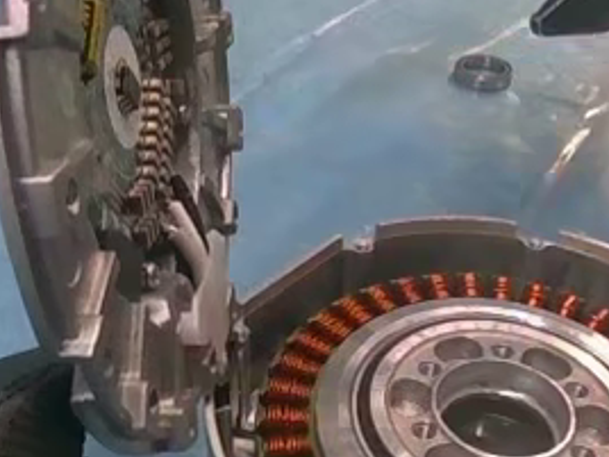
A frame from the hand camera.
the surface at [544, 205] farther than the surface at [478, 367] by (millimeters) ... 97
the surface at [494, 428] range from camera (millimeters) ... 143
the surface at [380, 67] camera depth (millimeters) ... 316
